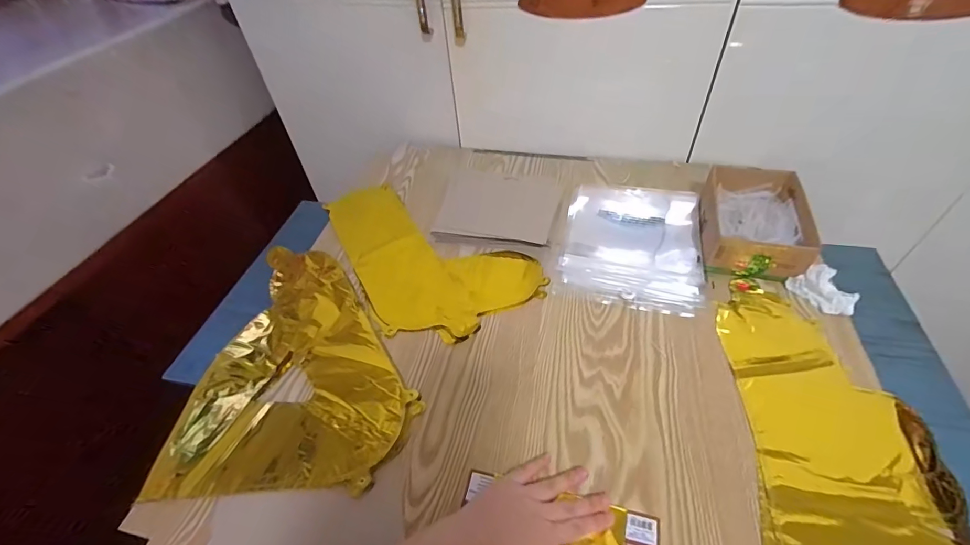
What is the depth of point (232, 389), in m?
0.549
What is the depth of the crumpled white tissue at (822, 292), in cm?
55.9
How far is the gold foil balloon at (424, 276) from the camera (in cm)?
68.9
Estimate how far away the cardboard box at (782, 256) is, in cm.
63.6
